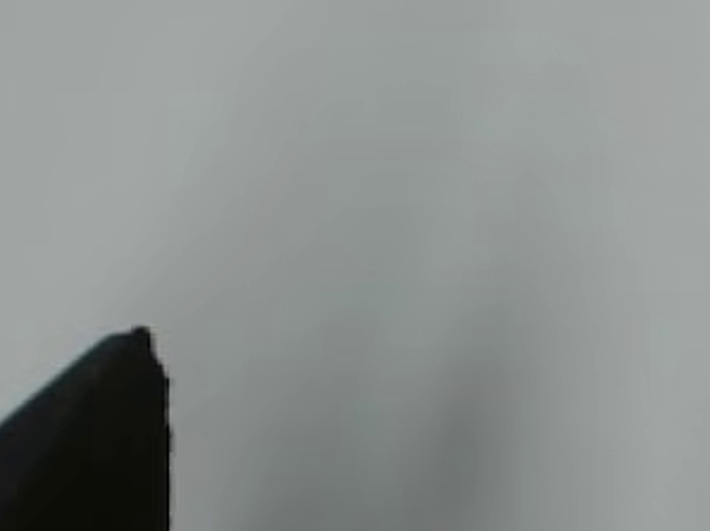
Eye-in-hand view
<question>How far do you reckon the surface at (558, 310) is from the surface at (132, 320)?
[A] 0.25m [B] 0.03m [C] 0.13m [D] 0.07m</question>
<answer>C</answer>
<question>Work out how far the surface at (558, 310) is from the camera's viewpoint.
[A] 0.36m [B] 0.21m</question>
<answer>A</answer>
<question>I want to know how far the surface at (129, 134) is from the camera.
[A] 0.15m [B] 0.10m [C] 0.39m [D] 0.25m</question>
<answer>C</answer>
<question>what is distance of the surface at (522, 232) to the camera
[A] 0.37m [B] 0.75m</question>
<answer>A</answer>
<question>Depth estimate for the surface at (198, 148), please.
[A] 0.81m [B] 0.19m [C] 0.39m [D] 1.67m</question>
<answer>C</answer>
<question>For this image, determine the depth of the surface at (270, 377).
[A] 0.36m [B] 0.17m</question>
<answer>A</answer>
